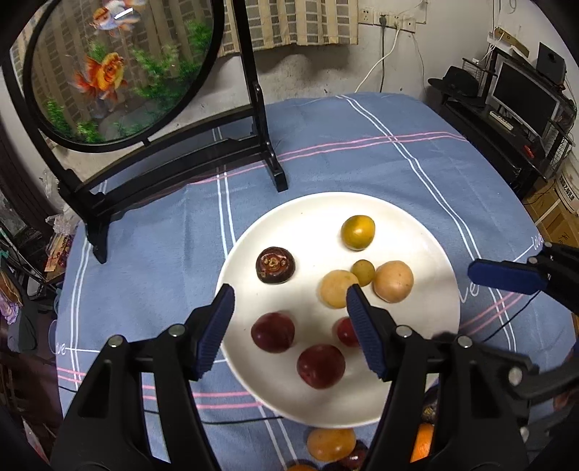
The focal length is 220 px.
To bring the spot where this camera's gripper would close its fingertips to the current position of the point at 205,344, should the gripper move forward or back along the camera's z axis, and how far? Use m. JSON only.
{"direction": "back", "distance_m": 0.057}

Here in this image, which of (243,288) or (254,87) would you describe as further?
(254,87)

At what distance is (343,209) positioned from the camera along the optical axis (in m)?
0.263

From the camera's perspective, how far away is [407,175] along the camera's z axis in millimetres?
301

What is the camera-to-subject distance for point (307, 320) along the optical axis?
8.33 inches

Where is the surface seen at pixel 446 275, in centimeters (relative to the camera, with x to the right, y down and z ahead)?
(17.3, 5.0, 19.7)

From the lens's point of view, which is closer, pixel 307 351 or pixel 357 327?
pixel 357 327

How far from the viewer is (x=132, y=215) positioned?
0.319 metres

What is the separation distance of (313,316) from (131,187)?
1.105 feet

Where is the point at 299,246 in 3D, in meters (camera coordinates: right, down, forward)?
(0.011, 0.019, 0.255)

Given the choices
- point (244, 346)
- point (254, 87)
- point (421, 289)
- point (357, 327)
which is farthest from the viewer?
point (254, 87)

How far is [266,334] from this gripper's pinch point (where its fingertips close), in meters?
0.075

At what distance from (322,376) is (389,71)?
1201 millimetres

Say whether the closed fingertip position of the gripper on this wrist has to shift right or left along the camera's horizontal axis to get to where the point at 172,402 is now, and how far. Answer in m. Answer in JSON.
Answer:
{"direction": "left", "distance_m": 0.032}

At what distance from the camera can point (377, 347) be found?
2.82 inches

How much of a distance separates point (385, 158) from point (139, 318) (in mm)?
429

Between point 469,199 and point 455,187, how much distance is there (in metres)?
0.031

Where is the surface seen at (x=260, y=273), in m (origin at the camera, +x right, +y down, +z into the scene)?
(-0.030, 0.045, 0.227)

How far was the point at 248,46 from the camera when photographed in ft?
0.666

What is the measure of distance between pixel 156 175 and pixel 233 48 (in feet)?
2.211

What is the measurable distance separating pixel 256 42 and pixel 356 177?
667mm

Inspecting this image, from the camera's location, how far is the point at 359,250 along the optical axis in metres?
0.240

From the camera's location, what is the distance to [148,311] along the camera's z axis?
226mm

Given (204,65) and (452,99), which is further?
(452,99)

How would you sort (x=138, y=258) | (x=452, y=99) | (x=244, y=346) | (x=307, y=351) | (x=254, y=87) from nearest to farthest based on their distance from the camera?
1. (x=307, y=351)
2. (x=244, y=346)
3. (x=254, y=87)
4. (x=138, y=258)
5. (x=452, y=99)

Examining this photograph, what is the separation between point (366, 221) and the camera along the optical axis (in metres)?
0.231

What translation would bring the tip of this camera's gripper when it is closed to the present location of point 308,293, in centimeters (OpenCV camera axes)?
(2.1, 3.3, 9.7)
